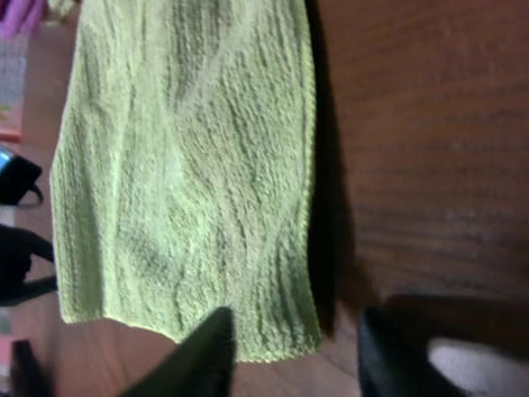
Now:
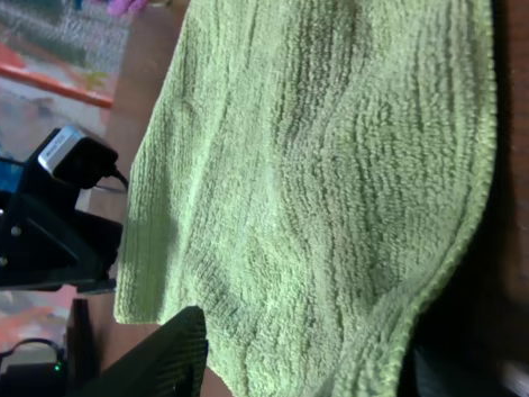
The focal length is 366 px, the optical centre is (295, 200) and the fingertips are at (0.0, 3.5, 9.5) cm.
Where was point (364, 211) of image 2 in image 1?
[239, 138]
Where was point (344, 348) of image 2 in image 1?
[248, 252]
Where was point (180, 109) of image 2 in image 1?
[89, 111]
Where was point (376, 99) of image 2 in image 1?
[233, 50]
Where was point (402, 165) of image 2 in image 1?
[259, 96]
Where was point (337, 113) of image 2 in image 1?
[210, 70]
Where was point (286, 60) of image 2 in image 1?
[166, 37]
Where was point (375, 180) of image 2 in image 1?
[243, 112]
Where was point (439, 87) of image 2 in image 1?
[272, 31]
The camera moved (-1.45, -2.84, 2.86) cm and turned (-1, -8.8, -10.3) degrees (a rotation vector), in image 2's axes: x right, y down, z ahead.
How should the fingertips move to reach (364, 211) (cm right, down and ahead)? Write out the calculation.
In image 1: (239, 138)
Lens distortion: small
Corrected for the turn = (239, 138) rotated by (1, 8.8, 10.3) degrees = (308, 128)
Disparity in y = 128 - 211 = -83 px
Pixels from centre = 128 - 200 = -72 px
Depth = (focal length * move down - pixels from centre * move ahead) / disparity = (366 * (-2.84) - (-72) * 2.86) / (-83) = (-1039.44 - (-205.92)) / (-83) = -833.52 / (-83) = 10.0 cm
Right of the camera = (x - centre x) * depth / focal length = (364 - 295) * 10.0 / 366 = 1.9 cm
Down from the camera = (y - centre y) * depth / focal length = (211 - 200) * 10.0 / 366 = 0.3 cm
From the fingertips = (right, down, depth) - fingertips = (1.9, 0.3, 10.0) - (0.0, 3.5, 9.5) = (1.9, -3.2, 0.5) cm
If I closed now, would that point be between the fingertips? no
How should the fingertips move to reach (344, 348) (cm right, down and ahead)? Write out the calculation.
In image 1: (248, 252)
Lens distortion: small
Corrected for the turn = (248, 252) rotated by (1, 8.8, 10.3) degrees = (296, 241)
Disparity in y = 241 - 348 = -107 px
Pixels from centre = 241 - 200 = 41 px
Depth = (focal length * move down - pixels from centre * move ahead) / disparity = (366 * (-2.84) - 41 * 2.86) / (-107) = (-1039.44 - 117.26) / (-107) = -1156.7 / (-107) = 10.8 cm
Right of the camera = (x - centre x) * depth / focal length = (344 - 295) * 10.8 / 366 = 1.4 cm
Down from the camera = (y - centre y) * depth / focal length = (348 - 200) * 10.8 / 366 = 4.4 cm
From the fingertips = (right, down, depth) - fingertips = (1.4, 4.4, 10.8) - (0.0, 3.5, 9.5) = (1.4, 0.9, 1.3) cm
If I closed now, would that point be between the fingertips? maybe
